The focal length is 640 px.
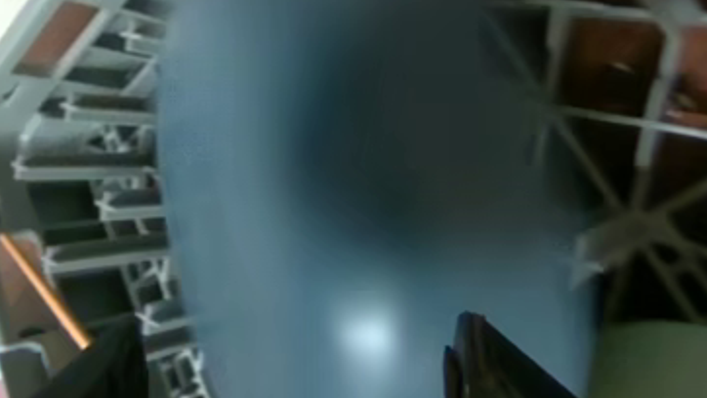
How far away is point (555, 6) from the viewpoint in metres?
0.24

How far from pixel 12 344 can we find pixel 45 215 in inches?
3.15

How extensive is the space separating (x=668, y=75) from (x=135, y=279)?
0.29 metres

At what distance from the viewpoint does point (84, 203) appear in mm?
383

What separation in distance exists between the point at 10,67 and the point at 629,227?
296 mm

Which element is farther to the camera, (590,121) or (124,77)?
(124,77)

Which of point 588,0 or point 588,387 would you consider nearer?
point 588,387

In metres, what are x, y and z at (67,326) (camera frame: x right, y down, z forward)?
(-0.150, 0.068, 0.326)

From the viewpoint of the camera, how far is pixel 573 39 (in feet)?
0.80

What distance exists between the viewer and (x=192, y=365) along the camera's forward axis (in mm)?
353

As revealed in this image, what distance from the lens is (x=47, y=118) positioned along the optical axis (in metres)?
0.36

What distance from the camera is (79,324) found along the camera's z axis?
1.074 ft

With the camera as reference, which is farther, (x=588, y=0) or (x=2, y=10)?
(x=2, y=10)

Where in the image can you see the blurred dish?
(350, 162)

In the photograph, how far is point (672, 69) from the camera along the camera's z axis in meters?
0.23

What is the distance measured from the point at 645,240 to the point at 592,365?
0.07m

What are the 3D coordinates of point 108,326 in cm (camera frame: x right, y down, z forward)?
(-13.6, 7.1, 34.7)

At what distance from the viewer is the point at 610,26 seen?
23.6 cm
